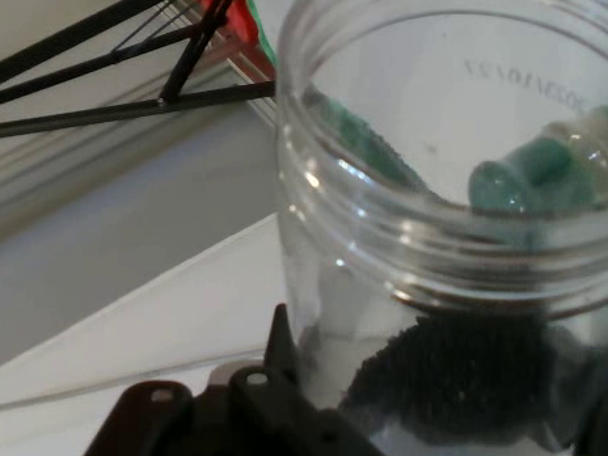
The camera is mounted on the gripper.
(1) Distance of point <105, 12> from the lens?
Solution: 86.2 cm
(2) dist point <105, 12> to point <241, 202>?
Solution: 27.8 cm
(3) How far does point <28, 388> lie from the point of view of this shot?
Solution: 84.7 cm
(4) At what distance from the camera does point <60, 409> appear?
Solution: 81.4 cm
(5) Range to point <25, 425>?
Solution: 81.1 cm
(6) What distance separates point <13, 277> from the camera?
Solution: 100.2 cm
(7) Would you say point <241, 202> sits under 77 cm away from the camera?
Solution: no
